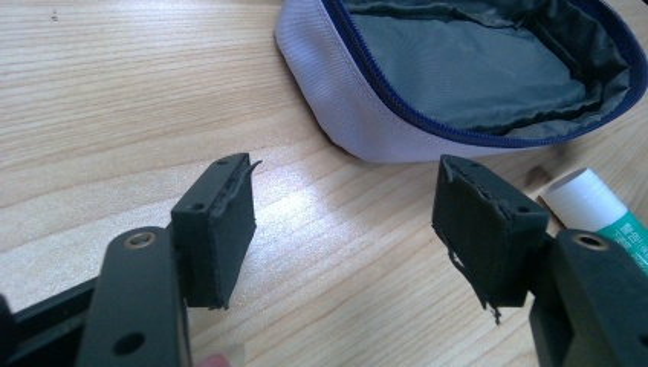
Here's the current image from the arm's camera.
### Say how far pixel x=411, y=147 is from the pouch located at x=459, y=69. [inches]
4.0 in.

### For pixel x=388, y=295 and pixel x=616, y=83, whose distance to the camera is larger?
Pixel x=616, y=83.

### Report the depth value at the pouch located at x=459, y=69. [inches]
7.8 in.

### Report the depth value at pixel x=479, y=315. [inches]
5.3 in.

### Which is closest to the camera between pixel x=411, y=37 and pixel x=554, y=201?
Pixel x=554, y=201.

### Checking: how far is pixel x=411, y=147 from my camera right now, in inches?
5.1 in.

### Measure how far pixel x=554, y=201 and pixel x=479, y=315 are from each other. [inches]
3.0 in.

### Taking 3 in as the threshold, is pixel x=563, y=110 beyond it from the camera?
Yes.

